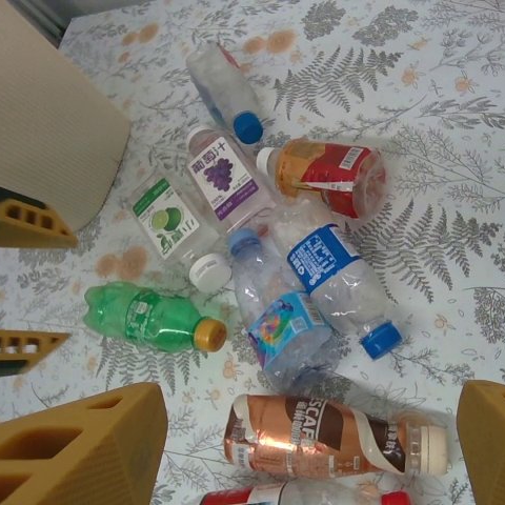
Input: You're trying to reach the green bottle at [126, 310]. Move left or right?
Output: From what I can see, left.
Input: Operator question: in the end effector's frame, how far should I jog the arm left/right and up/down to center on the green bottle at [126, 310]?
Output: The gripper should go 17.6 centimeters left and 15.5 centimeters down.
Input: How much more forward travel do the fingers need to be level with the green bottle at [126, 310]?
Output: Looks like 26.2 centimeters.
